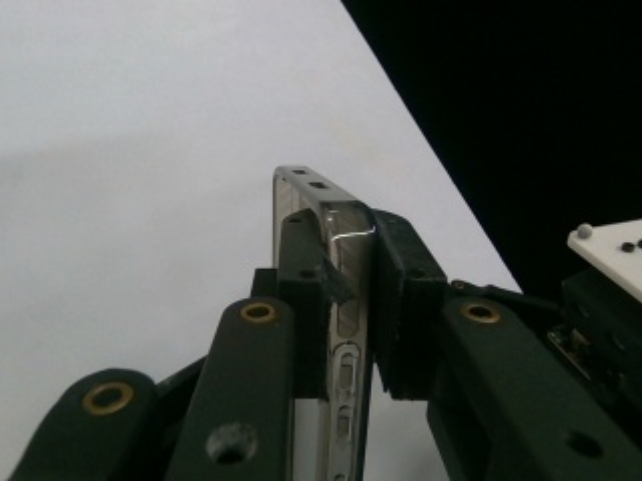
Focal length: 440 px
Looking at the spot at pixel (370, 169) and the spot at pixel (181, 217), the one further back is the spot at pixel (370, 169).
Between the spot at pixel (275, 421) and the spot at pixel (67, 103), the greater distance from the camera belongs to the spot at pixel (67, 103).
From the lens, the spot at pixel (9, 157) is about 8.2 inches away.
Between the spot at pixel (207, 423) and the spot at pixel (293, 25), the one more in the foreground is the spot at pixel (207, 423).
